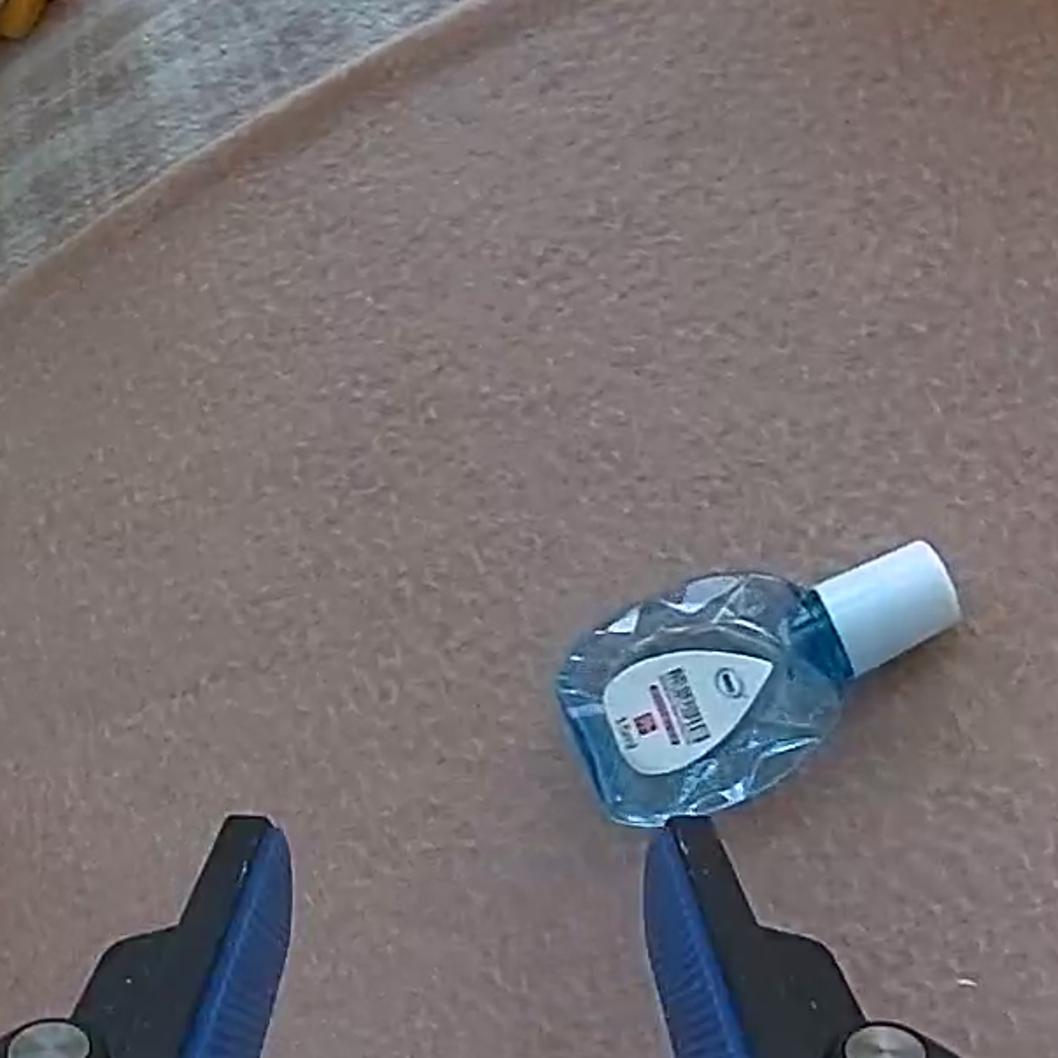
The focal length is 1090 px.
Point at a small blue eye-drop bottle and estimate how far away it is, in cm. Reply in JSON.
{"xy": [706, 692], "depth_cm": 13.7}
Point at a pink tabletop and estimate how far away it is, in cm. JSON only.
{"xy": [987, 141], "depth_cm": 14.9}
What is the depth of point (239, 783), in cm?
18.1
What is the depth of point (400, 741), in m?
0.17
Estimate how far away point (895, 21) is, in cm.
15.8
